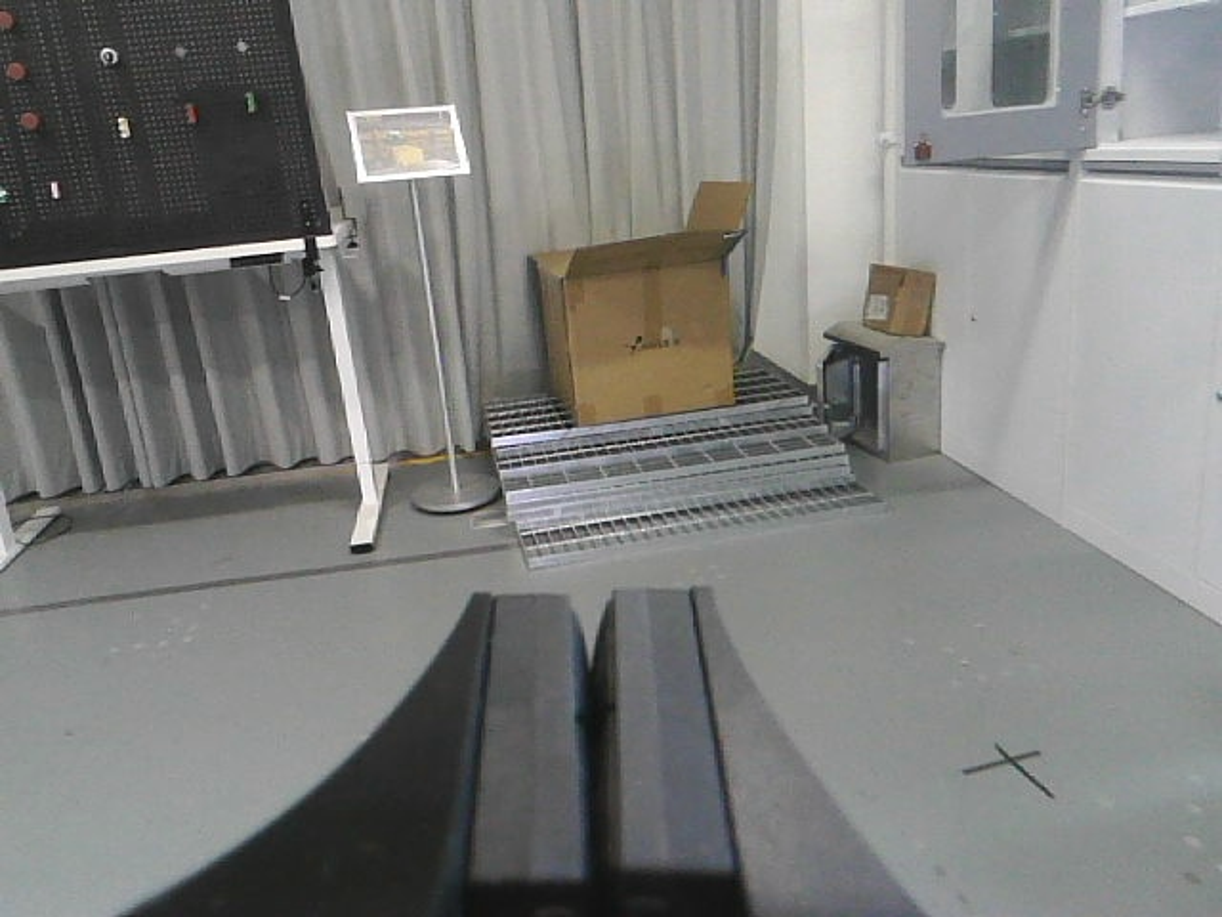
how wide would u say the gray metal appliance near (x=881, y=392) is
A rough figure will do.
35 centimetres
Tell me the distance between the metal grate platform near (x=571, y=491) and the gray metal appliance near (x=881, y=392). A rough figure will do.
100 centimetres
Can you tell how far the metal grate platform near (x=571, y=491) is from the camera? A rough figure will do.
252 centimetres
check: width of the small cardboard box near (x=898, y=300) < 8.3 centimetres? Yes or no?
no
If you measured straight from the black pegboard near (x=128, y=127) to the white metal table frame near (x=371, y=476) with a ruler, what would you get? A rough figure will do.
110 centimetres
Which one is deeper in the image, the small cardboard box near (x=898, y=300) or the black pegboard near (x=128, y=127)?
the small cardboard box
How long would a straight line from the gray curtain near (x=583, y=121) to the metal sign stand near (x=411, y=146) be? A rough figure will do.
78 centimetres
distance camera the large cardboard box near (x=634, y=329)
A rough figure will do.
268 centimetres
